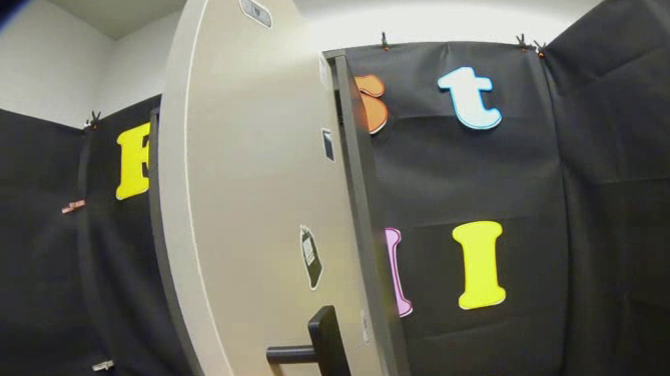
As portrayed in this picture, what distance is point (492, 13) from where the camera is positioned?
1.010 metres

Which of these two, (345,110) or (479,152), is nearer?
(345,110)

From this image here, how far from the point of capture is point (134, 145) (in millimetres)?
1022

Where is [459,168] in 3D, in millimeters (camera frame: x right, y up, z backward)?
(359, 75, -918)

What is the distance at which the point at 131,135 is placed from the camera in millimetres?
1035

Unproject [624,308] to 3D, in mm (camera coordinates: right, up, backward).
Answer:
(740, -324, -544)

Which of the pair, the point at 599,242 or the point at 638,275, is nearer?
the point at 638,275

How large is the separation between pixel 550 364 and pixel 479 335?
32.0 centimetres

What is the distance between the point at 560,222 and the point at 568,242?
0.081m

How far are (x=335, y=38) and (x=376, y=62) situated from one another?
0.691ft

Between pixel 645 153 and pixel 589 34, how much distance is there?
0.444 meters

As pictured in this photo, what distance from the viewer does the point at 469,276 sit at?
869 millimetres

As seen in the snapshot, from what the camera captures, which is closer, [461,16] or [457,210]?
[457,210]

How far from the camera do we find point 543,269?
82.9 centimetres

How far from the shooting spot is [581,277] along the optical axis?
746 millimetres

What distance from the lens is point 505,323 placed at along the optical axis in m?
0.826

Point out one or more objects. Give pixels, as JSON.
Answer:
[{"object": "shoe cabinet door", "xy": [251, 225]}]

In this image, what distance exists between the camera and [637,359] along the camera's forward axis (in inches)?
17.39
